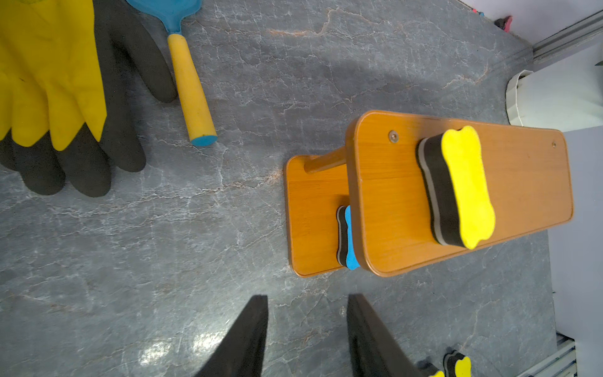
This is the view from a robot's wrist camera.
lens-to-pixel (x=503, y=233) distance (cm)	17.6
spatial distance pixel (x=129, y=196) to pixel (x=279, y=87) (cm)	19.2
pixel (x=359, y=62) depth (cm)	31.4
